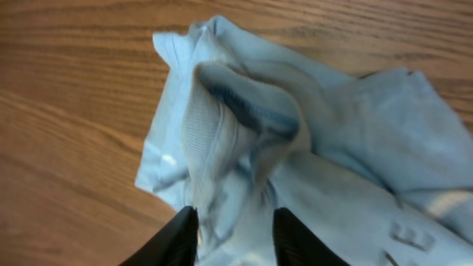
### Is the fingertip distance to the blue fabric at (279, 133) shorter than 20 centimeters?
yes

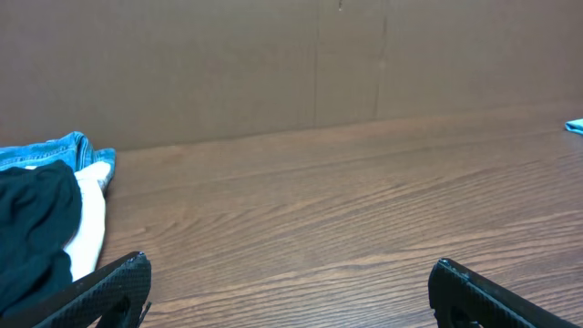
### Is the fingertip distance to the black garment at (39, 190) shorter than 71 centimeters?
yes

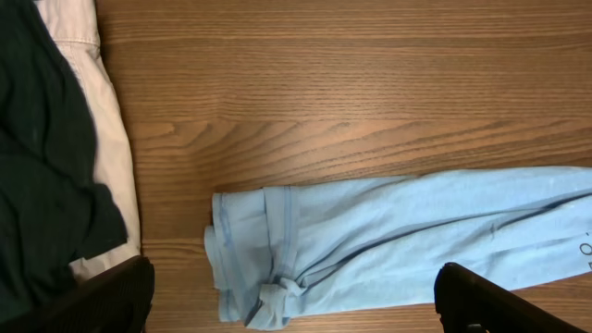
### Is the fingertip distance to the black garment at (62, 226) shorter than 60 centimeters?
yes

